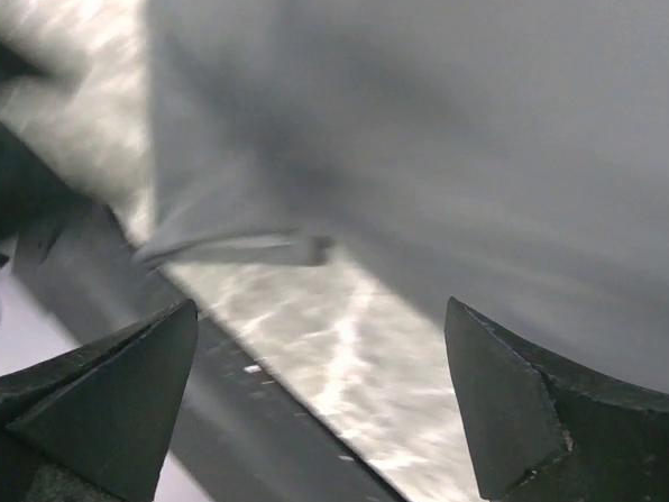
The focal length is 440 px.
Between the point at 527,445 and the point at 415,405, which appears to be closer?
the point at 527,445

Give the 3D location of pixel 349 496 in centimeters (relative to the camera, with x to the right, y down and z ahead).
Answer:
(0.9, 14.5, 25.8)

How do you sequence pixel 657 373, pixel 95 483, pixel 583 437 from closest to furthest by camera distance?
pixel 583 437, pixel 95 483, pixel 657 373

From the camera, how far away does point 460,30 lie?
19.4 centimetres

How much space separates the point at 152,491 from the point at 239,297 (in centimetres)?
17.2

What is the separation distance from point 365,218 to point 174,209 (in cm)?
14.2

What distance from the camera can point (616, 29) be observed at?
0.17 metres

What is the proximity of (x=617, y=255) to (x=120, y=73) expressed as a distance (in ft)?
1.04

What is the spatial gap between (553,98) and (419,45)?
64mm

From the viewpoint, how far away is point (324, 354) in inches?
10.01

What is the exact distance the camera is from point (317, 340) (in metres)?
0.26

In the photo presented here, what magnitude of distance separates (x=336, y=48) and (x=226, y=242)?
13.1 cm

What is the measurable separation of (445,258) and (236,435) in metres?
0.19

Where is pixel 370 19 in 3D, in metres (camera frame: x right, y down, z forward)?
(0.018, -0.111, 0.213)

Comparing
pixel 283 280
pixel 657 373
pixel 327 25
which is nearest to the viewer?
pixel 657 373

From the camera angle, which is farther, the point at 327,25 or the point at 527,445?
the point at 327,25

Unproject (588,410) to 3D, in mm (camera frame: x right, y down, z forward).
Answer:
(37, 23, 63)

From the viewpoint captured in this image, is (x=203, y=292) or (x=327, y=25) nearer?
(x=327, y=25)

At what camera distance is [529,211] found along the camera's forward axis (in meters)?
0.19

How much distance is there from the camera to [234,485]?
0.30m

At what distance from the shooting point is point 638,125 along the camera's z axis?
0.17 meters

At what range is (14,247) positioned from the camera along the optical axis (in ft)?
1.32

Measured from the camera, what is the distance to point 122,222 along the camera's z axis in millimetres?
326
